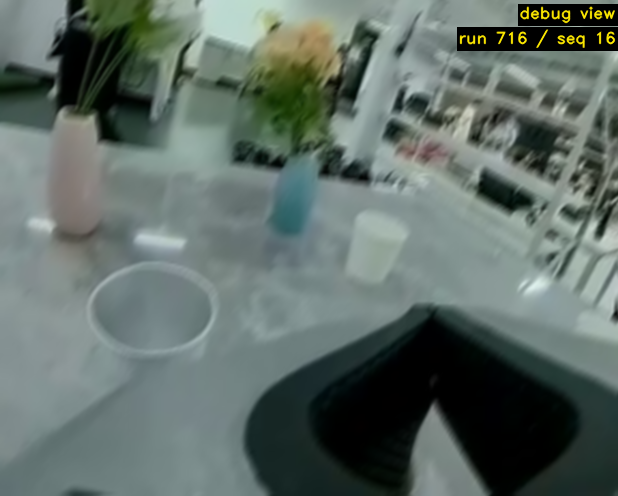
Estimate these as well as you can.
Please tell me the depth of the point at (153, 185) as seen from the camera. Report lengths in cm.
50.0
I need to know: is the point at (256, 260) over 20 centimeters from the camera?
Yes
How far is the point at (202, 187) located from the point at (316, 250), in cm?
21.6
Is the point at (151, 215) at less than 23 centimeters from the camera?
No
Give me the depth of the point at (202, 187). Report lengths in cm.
54.2
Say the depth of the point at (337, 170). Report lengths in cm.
265.5
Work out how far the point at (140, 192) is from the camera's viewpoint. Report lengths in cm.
47.6
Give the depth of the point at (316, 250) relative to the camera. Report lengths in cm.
47.3
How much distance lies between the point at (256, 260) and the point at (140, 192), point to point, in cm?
20.5
